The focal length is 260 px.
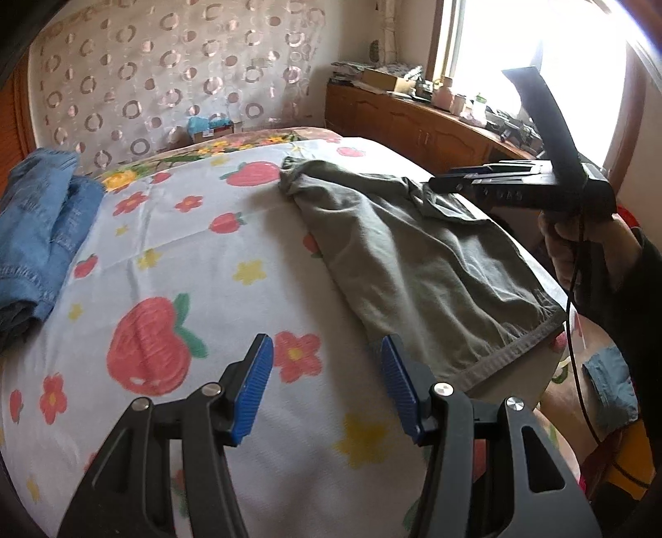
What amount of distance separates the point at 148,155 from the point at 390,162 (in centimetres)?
194.8

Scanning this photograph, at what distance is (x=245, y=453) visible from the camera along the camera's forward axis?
10.5 cm

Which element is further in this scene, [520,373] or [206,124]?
[206,124]

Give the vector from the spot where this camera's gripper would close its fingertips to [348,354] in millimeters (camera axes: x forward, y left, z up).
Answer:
(23, -13, -14)

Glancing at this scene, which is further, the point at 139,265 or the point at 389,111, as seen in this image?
the point at 389,111

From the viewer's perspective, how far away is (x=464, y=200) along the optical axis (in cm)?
31.1

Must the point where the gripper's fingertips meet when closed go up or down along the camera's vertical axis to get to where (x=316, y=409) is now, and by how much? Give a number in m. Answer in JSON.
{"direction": "down", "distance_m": 0.040}

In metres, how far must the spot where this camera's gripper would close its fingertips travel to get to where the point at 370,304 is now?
0.046

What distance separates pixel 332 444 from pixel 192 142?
2081mm

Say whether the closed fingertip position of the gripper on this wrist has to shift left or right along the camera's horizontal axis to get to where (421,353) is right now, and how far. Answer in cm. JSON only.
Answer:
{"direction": "right", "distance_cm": 5.6}

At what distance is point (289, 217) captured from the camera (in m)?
0.243

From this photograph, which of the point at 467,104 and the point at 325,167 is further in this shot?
the point at 467,104

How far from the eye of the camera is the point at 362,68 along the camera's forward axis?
142.5 cm

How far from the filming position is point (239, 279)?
185 mm

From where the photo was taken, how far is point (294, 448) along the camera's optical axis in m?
0.111

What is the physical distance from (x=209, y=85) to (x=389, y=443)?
2.125m

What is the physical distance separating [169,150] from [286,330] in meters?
2.043

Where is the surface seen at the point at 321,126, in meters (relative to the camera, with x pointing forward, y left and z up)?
(1.995, 0.064, 1.329)

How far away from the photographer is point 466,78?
1.210 m

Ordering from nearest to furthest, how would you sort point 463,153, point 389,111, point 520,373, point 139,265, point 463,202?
point 520,373 → point 139,265 → point 463,202 → point 463,153 → point 389,111

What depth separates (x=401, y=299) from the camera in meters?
0.163

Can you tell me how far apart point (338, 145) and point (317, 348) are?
1.215 feet

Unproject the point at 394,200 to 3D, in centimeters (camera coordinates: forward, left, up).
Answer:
(26.6, -7.2, 8.2)

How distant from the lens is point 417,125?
1.252 metres

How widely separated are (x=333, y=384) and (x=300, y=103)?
7.221 ft

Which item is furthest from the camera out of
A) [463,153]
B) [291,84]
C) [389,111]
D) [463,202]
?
[291,84]

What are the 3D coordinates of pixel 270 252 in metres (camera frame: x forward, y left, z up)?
(0.208, 0.049, 0.019)
